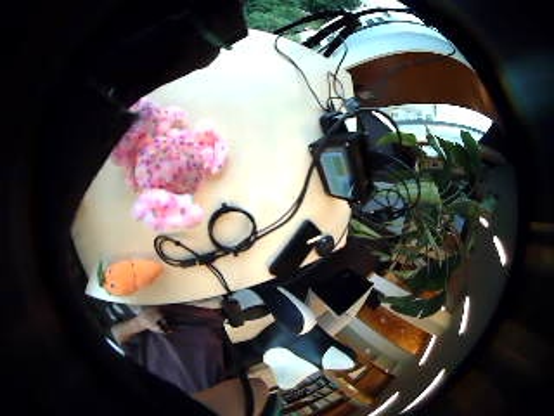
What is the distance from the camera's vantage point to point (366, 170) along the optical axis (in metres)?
0.203

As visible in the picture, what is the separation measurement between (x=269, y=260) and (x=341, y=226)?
24.9 cm

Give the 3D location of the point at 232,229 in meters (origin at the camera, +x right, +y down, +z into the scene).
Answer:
(-0.087, 0.052, 0.224)

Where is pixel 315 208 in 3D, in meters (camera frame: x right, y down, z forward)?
(0.084, 0.020, 0.309)

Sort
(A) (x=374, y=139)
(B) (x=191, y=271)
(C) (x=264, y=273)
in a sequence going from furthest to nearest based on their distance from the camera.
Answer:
(A) (x=374, y=139)
(C) (x=264, y=273)
(B) (x=191, y=271)

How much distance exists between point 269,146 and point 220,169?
9.2 centimetres

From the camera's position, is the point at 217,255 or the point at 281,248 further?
the point at 281,248

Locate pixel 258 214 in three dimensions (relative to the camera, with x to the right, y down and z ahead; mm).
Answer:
(-41, 25, 241)

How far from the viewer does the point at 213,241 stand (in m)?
0.199

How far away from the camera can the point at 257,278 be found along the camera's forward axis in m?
0.275

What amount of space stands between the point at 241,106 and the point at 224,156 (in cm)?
9.1

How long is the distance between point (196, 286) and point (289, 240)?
22.9 cm

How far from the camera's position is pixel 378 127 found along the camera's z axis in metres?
1.438

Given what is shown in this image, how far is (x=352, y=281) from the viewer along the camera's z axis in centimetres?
131.4

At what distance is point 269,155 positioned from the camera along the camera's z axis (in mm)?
224

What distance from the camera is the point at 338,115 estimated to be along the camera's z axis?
231mm

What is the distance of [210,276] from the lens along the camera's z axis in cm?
21.7

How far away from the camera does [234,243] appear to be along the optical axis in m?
0.231

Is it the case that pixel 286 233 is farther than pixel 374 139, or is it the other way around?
pixel 374 139

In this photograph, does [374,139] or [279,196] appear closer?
[279,196]

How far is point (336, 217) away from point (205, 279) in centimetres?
36.4

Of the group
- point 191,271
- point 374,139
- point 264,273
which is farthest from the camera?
point 374,139

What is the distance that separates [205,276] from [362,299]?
1743mm
